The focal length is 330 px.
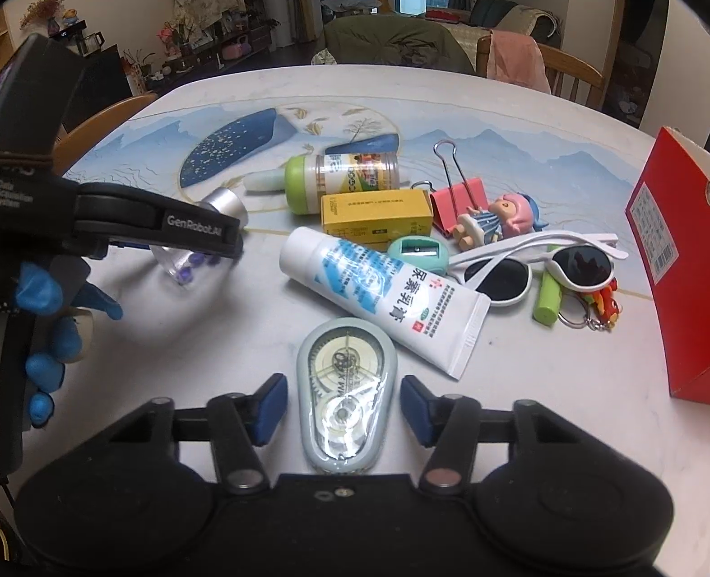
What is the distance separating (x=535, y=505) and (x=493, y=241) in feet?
0.644

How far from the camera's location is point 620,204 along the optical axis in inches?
10.73

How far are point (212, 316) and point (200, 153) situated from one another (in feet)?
0.819

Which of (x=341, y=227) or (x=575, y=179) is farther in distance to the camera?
(x=575, y=179)

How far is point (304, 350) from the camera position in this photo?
6.76 inches

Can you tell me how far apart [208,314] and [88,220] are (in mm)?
119

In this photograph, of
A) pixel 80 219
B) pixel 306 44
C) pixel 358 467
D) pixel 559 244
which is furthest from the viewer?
pixel 306 44

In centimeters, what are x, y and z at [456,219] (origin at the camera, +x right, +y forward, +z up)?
(7.5, 23.8, 5.2)

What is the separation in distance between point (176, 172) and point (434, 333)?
0.329m

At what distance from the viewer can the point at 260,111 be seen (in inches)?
16.23

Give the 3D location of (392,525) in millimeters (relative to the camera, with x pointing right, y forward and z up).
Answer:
(6, 44, -38)

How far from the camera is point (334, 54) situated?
1.033 m

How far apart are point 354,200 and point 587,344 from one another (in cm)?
18.3

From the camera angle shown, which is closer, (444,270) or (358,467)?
(358,467)

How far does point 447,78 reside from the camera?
0.481m

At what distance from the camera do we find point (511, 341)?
0.186 metres

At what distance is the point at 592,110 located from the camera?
449 mm

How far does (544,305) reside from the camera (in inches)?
7.25

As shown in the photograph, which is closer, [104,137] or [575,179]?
[575,179]

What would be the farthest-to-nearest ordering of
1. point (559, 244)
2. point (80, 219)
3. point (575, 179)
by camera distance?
1. point (575, 179)
2. point (559, 244)
3. point (80, 219)

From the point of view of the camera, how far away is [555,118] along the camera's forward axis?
39.8 centimetres

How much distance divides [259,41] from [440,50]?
3.518 m

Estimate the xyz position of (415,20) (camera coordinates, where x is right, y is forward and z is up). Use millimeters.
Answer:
(222, 905, 961)
